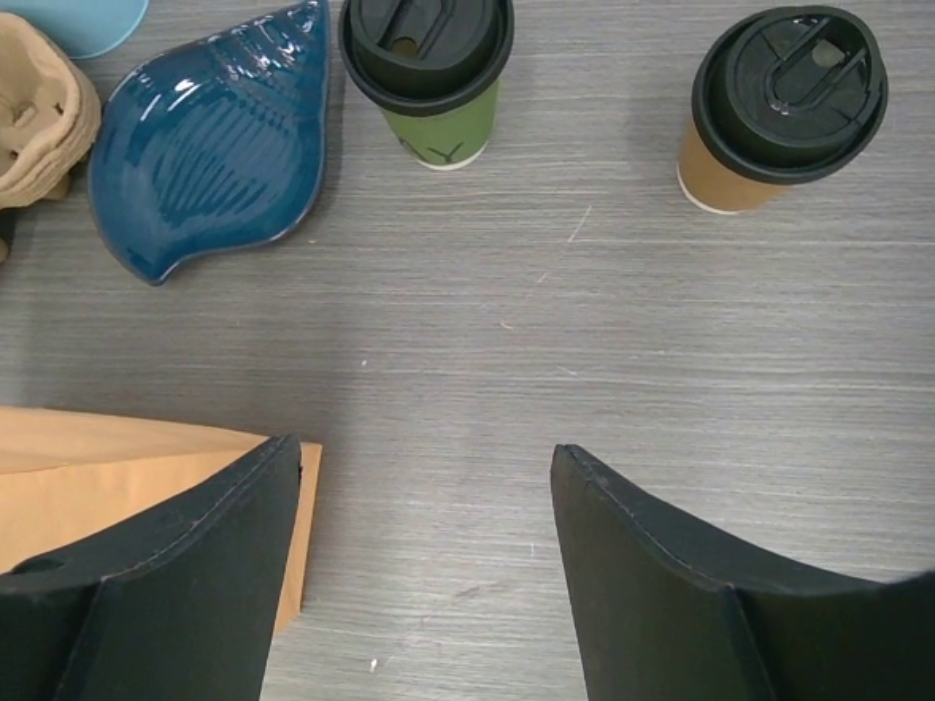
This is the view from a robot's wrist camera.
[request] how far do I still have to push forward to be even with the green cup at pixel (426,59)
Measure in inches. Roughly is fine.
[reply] 9 in.
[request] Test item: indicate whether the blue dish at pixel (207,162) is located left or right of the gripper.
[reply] Left.
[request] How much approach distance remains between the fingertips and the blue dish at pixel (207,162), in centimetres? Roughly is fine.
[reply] 30 cm.
